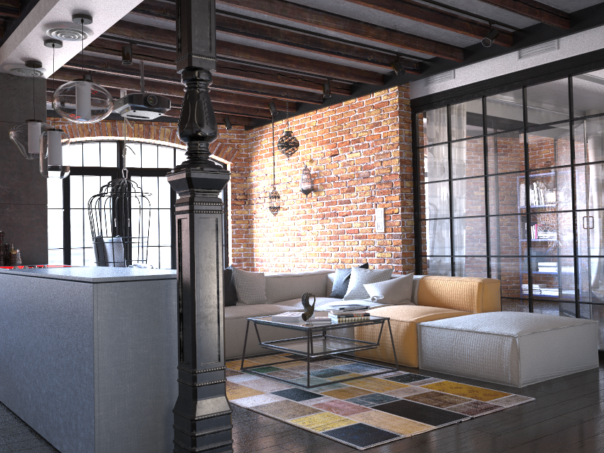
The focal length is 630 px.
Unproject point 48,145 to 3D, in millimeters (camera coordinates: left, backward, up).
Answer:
(1726, -4294, 550)

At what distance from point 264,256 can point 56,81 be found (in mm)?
3396

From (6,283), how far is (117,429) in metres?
1.68

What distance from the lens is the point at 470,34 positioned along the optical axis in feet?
16.4

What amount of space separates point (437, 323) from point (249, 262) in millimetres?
4479

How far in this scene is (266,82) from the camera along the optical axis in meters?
6.84

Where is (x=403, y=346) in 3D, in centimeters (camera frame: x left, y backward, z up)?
(-78, -481, -92)

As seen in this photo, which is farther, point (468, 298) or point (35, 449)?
point (468, 298)

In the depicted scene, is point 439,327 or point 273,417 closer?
point 273,417

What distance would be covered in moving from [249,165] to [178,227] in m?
6.25

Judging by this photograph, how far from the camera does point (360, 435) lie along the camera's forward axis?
310 cm

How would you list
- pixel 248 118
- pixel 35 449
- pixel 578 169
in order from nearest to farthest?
pixel 35 449
pixel 578 169
pixel 248 118

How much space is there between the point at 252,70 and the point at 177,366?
4041mm

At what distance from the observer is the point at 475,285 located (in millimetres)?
5276

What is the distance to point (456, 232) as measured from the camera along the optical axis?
6117 mm

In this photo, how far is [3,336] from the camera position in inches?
153

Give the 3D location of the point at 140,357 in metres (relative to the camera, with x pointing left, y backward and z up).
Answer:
(0.69, -2.69, -0.56)

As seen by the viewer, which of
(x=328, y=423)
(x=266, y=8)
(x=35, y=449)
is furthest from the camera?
(x=266, y=8)

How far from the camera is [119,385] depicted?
263cm

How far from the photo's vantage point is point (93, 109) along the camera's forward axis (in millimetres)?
3820

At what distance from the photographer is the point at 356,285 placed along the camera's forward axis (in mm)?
6091

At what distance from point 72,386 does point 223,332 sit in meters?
0.79

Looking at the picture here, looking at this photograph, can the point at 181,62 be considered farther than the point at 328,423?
No
